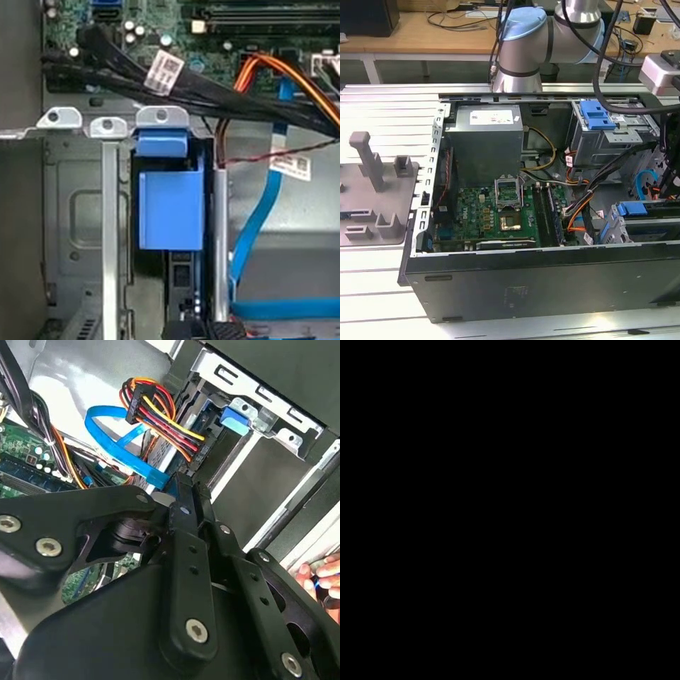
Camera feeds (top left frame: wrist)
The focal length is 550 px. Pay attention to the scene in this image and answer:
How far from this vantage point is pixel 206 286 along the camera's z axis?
0.656ft

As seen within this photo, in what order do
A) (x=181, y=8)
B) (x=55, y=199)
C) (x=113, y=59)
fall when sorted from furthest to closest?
1. (x=55, y=199)
2. (x=181, y=8)
3. (x=113, y=59)

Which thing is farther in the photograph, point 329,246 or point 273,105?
point 329,246

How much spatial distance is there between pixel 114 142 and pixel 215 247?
0.169 ft

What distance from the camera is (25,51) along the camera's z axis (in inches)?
11.21

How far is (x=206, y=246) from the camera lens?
199 millimetres

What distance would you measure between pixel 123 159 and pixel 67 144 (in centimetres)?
15.4

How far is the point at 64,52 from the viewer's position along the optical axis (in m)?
0.32

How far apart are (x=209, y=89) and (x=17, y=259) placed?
0.13 m

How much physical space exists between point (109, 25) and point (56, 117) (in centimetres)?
14.9

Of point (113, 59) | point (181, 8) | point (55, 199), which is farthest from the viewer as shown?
point (55, 199)

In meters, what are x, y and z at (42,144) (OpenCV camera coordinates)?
(-0.078, -0.016, 0.337)

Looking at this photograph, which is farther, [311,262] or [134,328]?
[311,262]

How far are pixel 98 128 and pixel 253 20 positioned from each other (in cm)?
15.5

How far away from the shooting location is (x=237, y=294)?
352mm

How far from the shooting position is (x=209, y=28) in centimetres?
30.4

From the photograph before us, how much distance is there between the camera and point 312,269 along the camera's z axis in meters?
0.35

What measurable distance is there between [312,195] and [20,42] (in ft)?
0.64

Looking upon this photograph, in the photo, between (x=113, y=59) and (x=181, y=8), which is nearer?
(x=113, y=59)

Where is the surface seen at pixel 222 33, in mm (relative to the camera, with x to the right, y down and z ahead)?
(30, -79, 316)

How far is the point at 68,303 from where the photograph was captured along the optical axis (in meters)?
0.35

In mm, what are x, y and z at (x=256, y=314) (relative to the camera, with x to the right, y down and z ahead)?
(36, 60, 236)

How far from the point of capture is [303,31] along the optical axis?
305 mm
